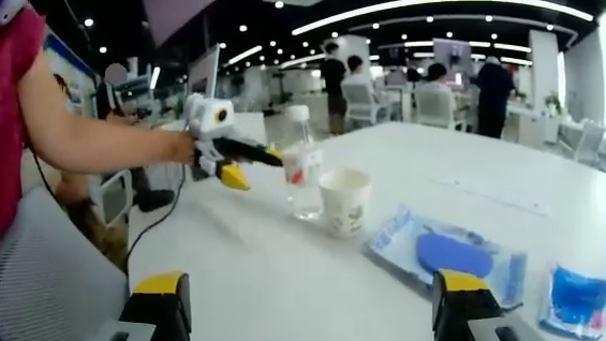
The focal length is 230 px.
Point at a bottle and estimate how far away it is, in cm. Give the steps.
Location: (301, 154)
Endpoints: (283, 162), (321, 162)
Apparent size = 321 - 283 = 38 px
Real size ~ 5.7 cm
Distance = focal length * real size / apparent size = 230 * 5.7 / 38 = 34.5 cm
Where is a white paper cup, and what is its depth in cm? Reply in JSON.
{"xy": [342, 212], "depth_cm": 28.9}
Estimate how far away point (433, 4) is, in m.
3.031
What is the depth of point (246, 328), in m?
0.183
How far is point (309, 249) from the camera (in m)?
0.296
